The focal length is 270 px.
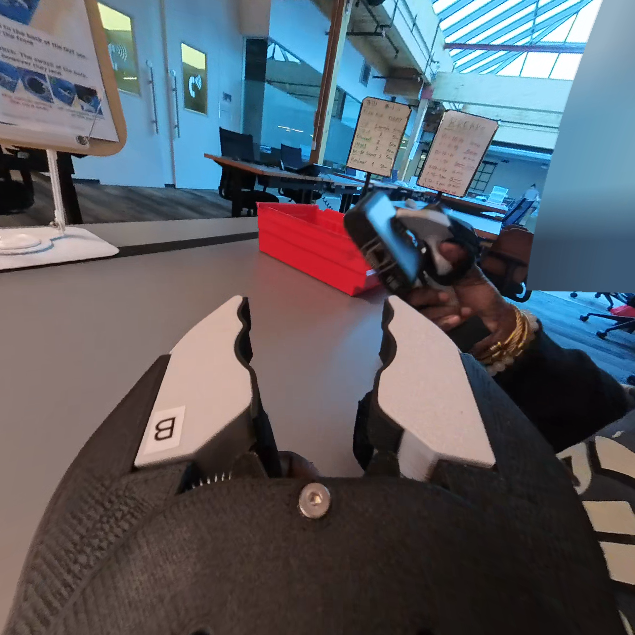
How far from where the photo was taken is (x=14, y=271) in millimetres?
349

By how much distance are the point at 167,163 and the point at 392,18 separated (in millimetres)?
4405

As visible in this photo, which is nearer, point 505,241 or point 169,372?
point 169,372

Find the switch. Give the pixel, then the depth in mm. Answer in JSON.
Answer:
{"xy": [385, 240], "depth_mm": 188}

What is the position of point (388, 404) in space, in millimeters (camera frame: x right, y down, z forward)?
(19, 24, 72)

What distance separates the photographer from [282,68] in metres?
4.675

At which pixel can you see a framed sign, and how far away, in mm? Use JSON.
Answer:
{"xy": [51, 120], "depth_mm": 359}

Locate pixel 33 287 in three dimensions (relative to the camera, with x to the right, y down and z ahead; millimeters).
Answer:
(-350, -37, 329)

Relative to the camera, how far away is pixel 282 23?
14.112 feet

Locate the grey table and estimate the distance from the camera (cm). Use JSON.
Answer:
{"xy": [137, 326], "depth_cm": 30.5}

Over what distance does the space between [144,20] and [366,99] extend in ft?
13.861

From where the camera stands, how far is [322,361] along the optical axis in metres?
0.319

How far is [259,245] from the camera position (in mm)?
607

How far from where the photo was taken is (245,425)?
0.069 metres

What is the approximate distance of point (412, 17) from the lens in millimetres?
4694

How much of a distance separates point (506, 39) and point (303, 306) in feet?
23.872

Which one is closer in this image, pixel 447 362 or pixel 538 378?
pixel 447 362

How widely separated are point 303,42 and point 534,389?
21.841ft

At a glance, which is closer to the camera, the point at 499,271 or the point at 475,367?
the point at 475,367

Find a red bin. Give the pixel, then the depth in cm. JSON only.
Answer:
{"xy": [309, 240], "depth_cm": 50.6}

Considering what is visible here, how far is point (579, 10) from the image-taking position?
153.86 inches
